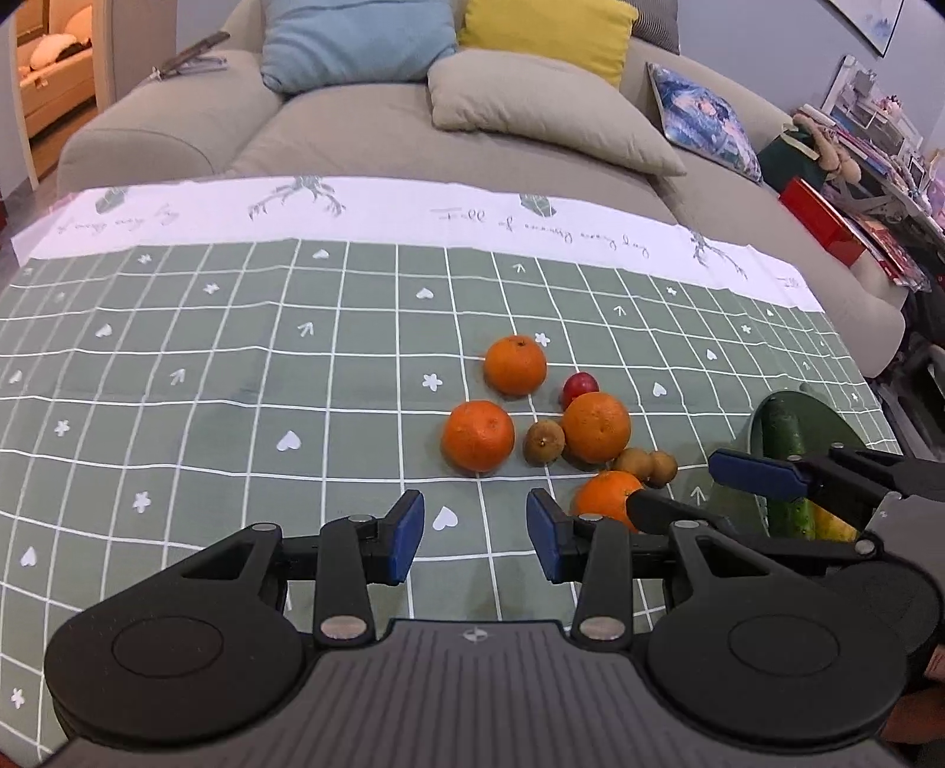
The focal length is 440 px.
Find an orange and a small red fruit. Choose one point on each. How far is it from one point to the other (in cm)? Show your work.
Orange: at (477, 441), depth ≈ 25.3 cm
Small red fruit: at (579, 385), depth ≈ 30.6 cm
Difference across the image ≈ 8.0 cm
Depth difference = 30.6 − 25.3 = 5.3 cm
Total distance = √(difference across the image² + depth difference²) = √(8.0² + 5.3²) = 9.6 cm
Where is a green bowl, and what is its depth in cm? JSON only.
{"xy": [825, 428], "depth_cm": 28.4}
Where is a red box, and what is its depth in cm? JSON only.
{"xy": [821, 220], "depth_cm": 80.2}
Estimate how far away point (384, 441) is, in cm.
27.5
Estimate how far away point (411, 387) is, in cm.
30.5
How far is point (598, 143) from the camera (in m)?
0.627
